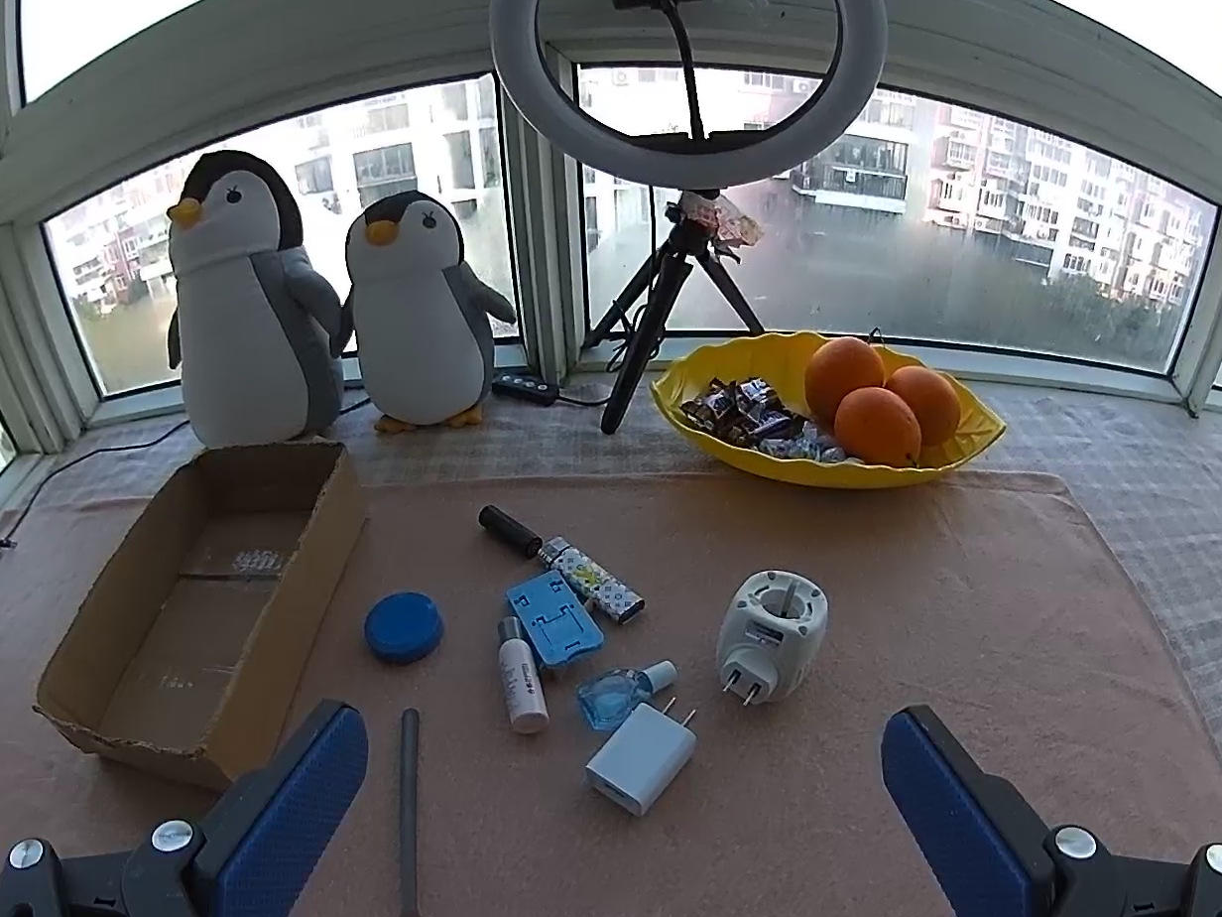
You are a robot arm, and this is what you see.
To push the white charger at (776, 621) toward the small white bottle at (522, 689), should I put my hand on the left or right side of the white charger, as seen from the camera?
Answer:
right
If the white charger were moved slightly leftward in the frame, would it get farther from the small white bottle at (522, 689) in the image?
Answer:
no
